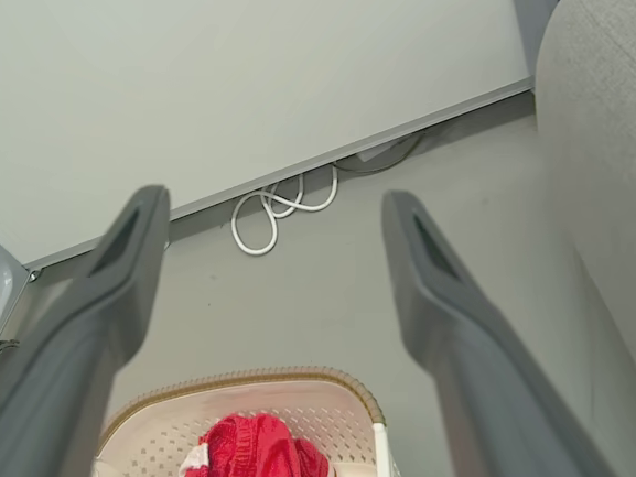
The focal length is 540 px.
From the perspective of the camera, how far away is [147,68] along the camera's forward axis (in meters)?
0.72

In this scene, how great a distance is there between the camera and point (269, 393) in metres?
0.52

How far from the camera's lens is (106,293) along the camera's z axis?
7.9 cm

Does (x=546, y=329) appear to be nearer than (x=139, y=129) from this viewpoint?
Yes

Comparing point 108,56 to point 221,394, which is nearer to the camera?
point 221,394

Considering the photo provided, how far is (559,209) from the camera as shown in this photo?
51.8 centimetres

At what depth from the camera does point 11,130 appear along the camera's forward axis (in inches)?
30.37

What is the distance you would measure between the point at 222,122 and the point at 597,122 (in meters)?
0.55

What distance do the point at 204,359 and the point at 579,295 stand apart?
0.48 meters

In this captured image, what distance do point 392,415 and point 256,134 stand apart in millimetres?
437

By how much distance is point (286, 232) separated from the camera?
0.87 metres

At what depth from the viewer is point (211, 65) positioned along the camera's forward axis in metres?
0.72

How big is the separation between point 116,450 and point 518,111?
28.56 inches

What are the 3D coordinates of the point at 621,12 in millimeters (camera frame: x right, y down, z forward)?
(204, -152, 357)

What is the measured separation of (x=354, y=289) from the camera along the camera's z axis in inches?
29.33

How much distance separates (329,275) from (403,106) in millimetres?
272

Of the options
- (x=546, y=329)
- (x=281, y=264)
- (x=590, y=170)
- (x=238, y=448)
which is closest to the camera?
(x=590, y=170)

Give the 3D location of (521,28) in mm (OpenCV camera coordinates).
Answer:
(275, -284, 717)

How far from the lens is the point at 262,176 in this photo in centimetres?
86.4

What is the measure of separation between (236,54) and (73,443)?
708 mm

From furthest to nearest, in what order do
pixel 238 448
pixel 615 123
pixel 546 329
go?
1. pixel 546 329
2. pixel 238 448
3. pixel 615 123

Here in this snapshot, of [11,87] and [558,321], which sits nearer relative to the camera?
[558,321]

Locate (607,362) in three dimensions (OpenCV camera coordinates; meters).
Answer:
(0.283, 0.121, 0.559)
